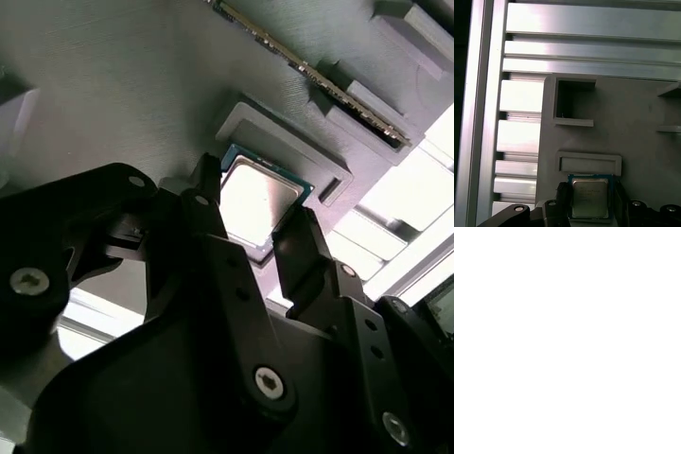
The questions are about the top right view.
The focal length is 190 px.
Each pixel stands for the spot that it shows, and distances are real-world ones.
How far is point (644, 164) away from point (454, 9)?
1.387m

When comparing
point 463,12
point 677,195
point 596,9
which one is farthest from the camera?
point 463,12

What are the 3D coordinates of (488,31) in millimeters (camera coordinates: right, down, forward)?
(-82, -85, 200)

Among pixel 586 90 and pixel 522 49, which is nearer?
pixel 586 90

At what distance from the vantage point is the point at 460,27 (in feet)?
3.729

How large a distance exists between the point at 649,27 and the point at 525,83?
13.9 centimetres

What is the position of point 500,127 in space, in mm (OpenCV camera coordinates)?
(-67, 14, 191)

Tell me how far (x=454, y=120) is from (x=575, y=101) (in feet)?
3.762

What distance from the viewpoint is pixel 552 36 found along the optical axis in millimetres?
193

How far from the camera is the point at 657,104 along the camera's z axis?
0.564ft

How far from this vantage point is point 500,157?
0.192 meters

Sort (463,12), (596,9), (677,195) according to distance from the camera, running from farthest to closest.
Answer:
1. (463,12)
2. (596,9)
3. (677,195)

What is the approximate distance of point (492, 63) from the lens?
0.195 m

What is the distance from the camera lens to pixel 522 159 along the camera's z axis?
0.189m

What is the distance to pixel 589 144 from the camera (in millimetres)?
175

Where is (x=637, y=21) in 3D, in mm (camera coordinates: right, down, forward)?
(71, -93, 185)

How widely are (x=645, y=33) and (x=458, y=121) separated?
1.176 m

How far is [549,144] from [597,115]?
0.053 meters

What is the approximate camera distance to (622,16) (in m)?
0.187

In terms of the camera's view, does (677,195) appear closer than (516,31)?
Yes

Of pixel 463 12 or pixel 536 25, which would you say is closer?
pixel 536 25

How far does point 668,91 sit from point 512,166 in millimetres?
161

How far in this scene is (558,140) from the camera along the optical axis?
6.99 inches
